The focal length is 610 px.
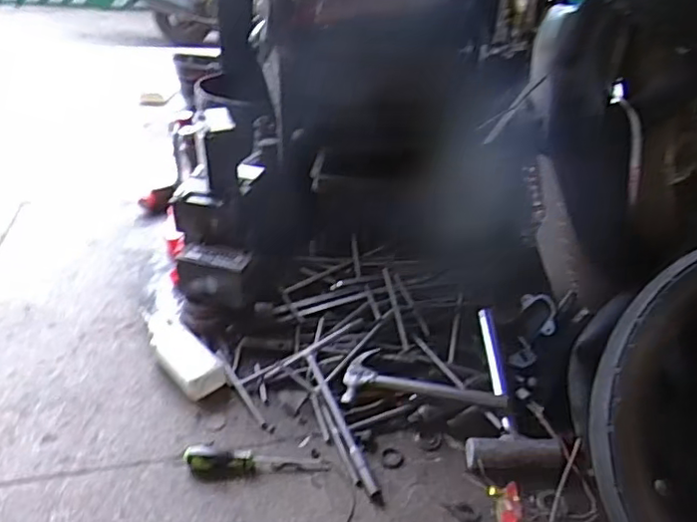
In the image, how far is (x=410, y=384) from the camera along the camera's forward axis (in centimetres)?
114.0

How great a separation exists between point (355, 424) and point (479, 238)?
526 millimetres

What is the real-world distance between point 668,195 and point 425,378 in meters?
0.530

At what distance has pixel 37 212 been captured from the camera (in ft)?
5.662

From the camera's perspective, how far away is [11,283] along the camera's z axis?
4.696ft

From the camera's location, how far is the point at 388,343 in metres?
1.232

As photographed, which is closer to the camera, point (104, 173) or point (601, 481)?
point (601, 481)

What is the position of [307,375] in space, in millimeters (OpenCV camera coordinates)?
(-77, 215, 1155)

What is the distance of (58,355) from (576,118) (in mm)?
1061

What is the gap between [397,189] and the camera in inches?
55.04

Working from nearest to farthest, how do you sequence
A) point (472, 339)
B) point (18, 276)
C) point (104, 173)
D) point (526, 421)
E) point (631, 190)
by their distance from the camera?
point (631, 190) < point (526, 421) < point (472, 339) < point (18, 276) < point (104, 173)

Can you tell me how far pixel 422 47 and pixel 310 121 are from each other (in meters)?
0.285

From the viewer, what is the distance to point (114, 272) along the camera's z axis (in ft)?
4.836

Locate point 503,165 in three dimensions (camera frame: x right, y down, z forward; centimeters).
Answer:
(33.2, -20.5, 131.6)

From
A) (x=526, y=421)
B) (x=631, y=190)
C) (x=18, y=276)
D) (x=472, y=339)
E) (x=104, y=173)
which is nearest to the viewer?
(x=631, y=190)

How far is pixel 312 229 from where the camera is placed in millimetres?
1427

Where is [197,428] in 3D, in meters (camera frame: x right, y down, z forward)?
(-0.264, 0.294, 1.072)

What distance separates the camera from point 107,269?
1.489 metres

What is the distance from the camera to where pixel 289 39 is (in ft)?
4.187

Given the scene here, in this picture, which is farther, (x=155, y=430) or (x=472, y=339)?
(x=472, y=339)

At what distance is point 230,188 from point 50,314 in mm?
492

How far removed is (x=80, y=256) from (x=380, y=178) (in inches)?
30.71

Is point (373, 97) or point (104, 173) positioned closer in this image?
point (373, 97)
